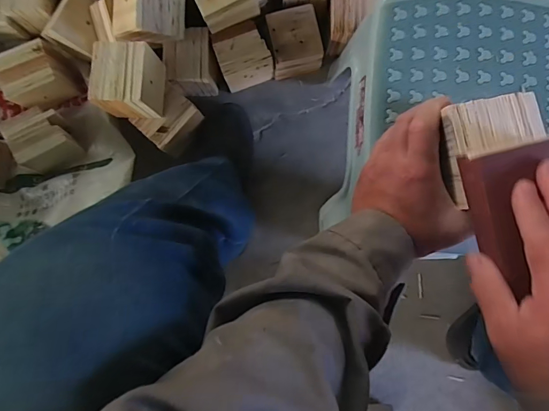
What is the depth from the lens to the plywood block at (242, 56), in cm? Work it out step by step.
Edges: (232, 26), (253, 85)
Physical span across the view: about 11.5 cm
Span in the image = sqrt((253 - 232)^2 + (85 - 26)^2) = 63 px
Focal length: about 400 px
Distance = focal length * physical span / span in the image = 400 * 11.5 / 63 = 73.0 cm
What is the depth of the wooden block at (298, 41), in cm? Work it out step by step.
Edges: (286, 8), (302, 74)
Physical span across the view: about 12.5 cm
Span in the image = sqrt((302 - 286)^2 + (74 - 8)^2) = 68 px
Distance = focal length * physical span / span in the image = 400 * 12.5 / 68 = 73.5 cm
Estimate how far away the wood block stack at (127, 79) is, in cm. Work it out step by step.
Edges: (89, 79), (166, 79)
Physical span across the view: about 12.5 cm
Span in the image = 166 - 89 = 77 px
Distance = focal length * physical span / span in the image = 400 * 12.5 / 77 = 64.9 cm
